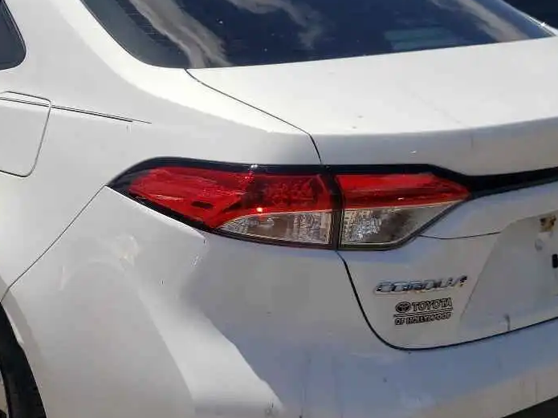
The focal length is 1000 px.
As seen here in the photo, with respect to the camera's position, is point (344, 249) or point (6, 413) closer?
point (344, 249)

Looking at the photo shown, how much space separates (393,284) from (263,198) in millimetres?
302

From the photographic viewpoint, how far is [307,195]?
1.90 meters

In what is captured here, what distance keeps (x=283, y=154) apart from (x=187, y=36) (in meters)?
0.53

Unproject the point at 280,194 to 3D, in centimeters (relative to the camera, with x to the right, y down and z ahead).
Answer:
(0, -3, 190)

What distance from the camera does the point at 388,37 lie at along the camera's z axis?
253 centimetres

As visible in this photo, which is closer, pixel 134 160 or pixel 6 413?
pixel 134 160

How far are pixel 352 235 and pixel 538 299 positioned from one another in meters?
0.51

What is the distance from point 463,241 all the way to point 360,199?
0.80 ft

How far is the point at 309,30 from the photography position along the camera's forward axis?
245 cm

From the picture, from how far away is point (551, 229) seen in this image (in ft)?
7.25

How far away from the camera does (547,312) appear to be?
222cm

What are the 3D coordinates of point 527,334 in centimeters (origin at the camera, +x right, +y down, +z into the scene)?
(52, 27, 217)

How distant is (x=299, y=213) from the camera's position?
1905mm

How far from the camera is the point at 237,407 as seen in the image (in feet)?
6.28

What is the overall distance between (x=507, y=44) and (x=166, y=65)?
3.29ft

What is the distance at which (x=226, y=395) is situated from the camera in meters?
1.91

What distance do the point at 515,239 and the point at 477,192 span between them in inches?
6.3

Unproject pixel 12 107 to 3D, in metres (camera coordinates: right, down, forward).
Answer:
(-0.64, -0.24, 2.36)

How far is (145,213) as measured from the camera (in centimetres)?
199
